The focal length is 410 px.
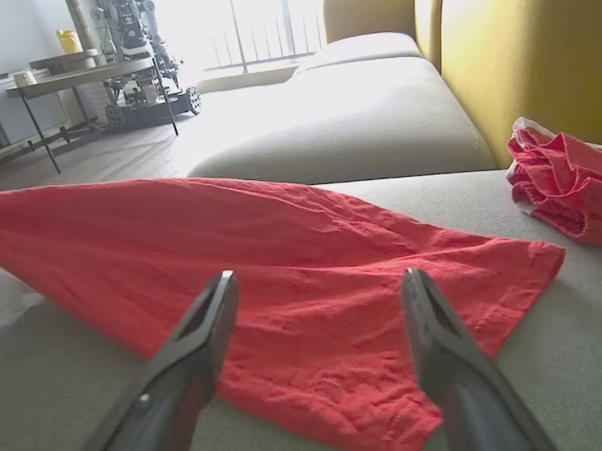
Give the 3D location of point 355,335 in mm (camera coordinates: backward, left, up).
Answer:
(-255, -35, -70)

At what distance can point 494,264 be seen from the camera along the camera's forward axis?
11.17 inches

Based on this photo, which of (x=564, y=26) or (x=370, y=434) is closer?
(x=370, y=434)

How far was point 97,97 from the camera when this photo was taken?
10.525 feet

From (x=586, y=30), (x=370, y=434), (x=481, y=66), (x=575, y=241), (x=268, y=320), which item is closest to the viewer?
(x=370, y=434)

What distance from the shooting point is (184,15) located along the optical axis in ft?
13.29

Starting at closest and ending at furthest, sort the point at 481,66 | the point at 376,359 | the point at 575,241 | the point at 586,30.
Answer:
1. the point at 376,359
2. the point at 575,241
3. the point at 586,30
4. the point at 481,66

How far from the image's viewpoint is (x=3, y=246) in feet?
1.08

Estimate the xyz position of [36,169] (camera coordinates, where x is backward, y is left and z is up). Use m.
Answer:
(-2.476, 1.568, 0.330)

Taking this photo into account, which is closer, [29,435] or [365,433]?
[365,433]

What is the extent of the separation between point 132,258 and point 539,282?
0.990 ft

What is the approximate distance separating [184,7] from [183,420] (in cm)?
460.3

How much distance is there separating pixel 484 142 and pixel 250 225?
1.787 ft

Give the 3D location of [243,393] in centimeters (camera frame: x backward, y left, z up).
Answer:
(-23.4, 3.3, -9.8)

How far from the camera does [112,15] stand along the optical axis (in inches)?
112.19

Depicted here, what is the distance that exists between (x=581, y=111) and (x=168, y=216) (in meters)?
0.55

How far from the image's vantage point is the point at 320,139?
2.483ft

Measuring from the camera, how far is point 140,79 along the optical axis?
3157mm

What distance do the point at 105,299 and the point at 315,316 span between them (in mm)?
161

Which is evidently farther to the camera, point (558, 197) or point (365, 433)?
point (558, 197)

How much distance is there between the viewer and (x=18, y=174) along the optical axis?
2433 mm

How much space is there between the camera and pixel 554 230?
1.067 ft

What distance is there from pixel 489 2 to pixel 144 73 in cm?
289.0
